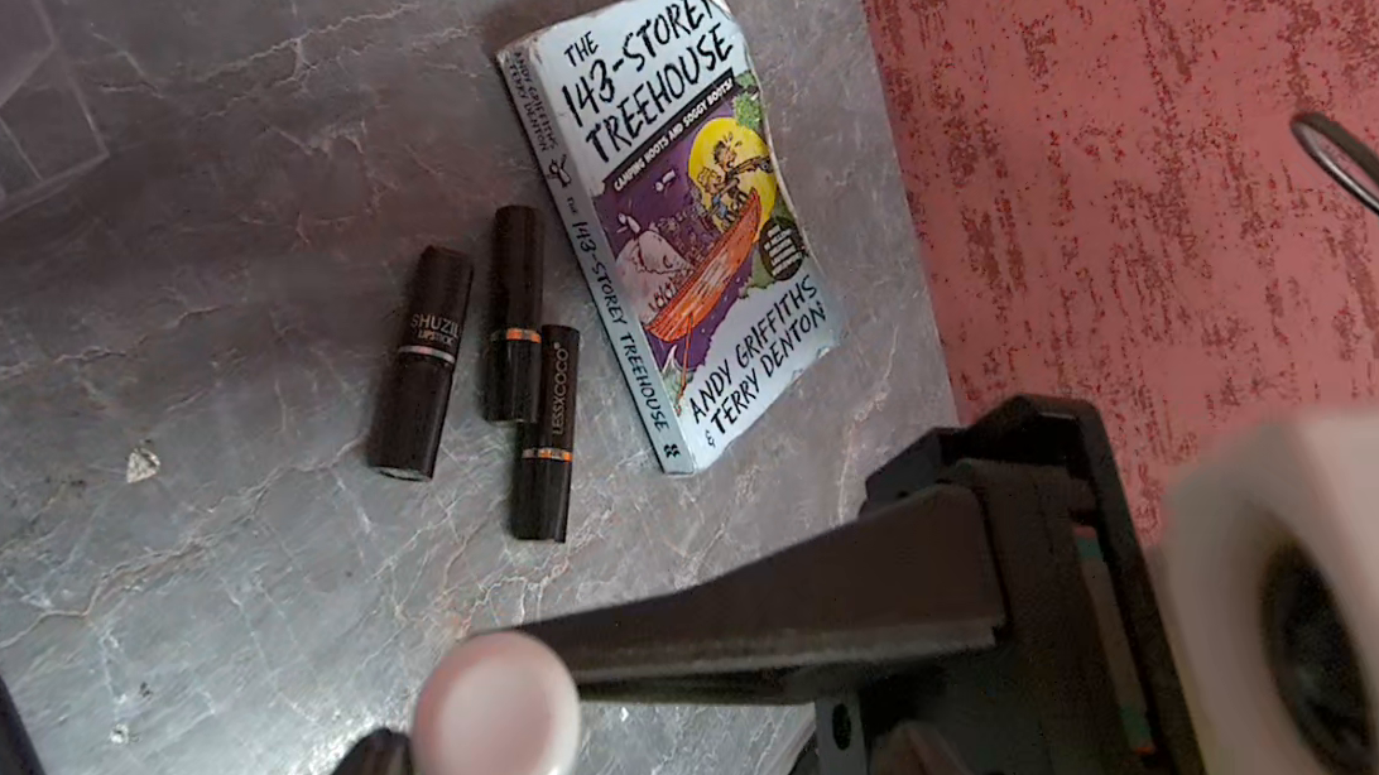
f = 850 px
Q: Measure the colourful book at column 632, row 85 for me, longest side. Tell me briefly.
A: Approximately 7.6 in.
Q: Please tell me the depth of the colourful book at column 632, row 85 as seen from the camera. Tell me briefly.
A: 15.2 in, roughly.
